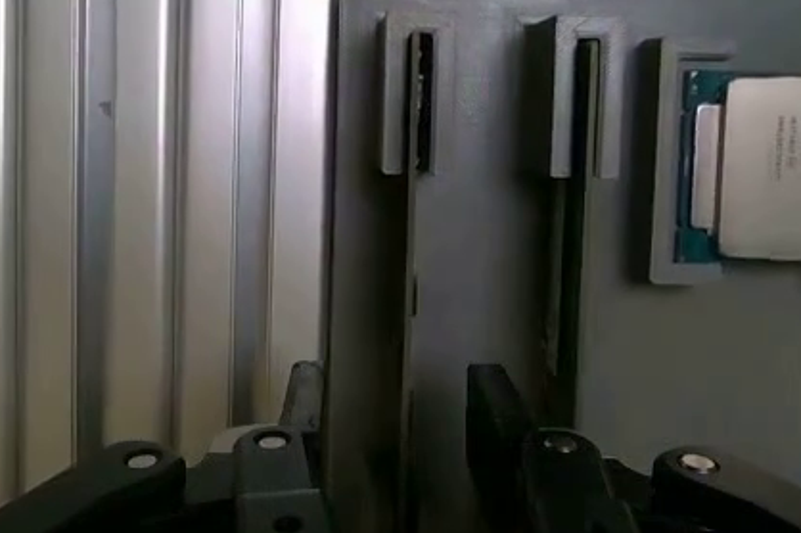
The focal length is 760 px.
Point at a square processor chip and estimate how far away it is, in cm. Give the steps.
Pixel: (788, 179)
Endpoints: (789, 260), (793, 77)
Size in pixels = √((793 - 789)² + (260 - 77)²) = 183 px
Real size ≈ 4.2 cm
Distance = focal length · real size / size in pixels = 760 · 4.2 / 183 = 17.4 cm
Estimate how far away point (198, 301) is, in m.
0.192
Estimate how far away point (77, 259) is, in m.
0.191
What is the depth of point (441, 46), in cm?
15.7
